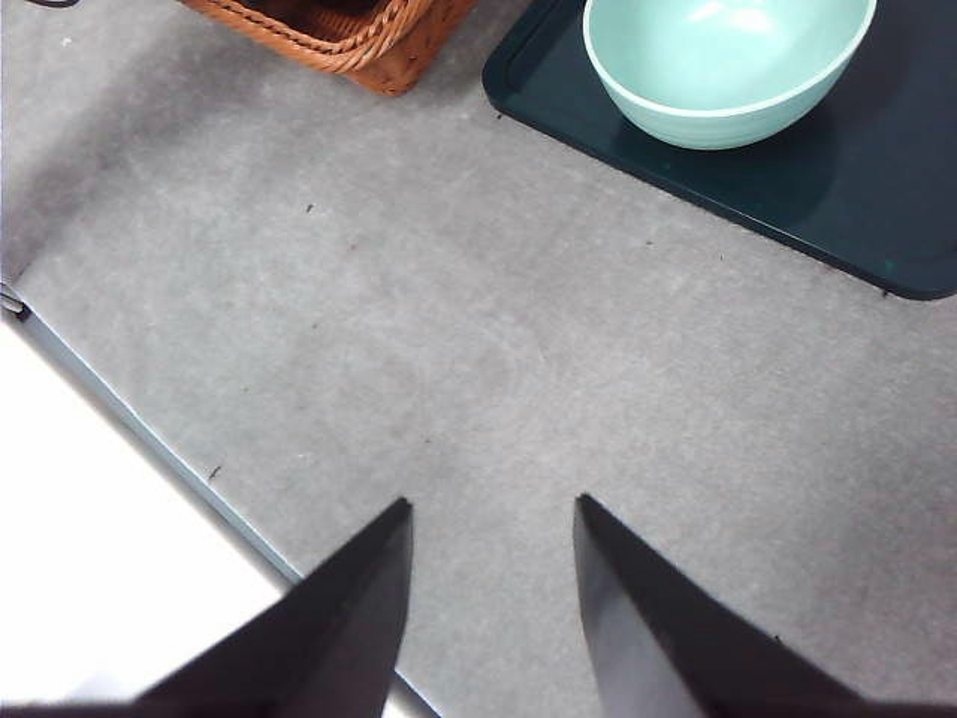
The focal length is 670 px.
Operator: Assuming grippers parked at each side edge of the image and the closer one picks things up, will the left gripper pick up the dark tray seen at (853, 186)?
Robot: no
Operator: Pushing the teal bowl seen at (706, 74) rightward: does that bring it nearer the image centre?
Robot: no
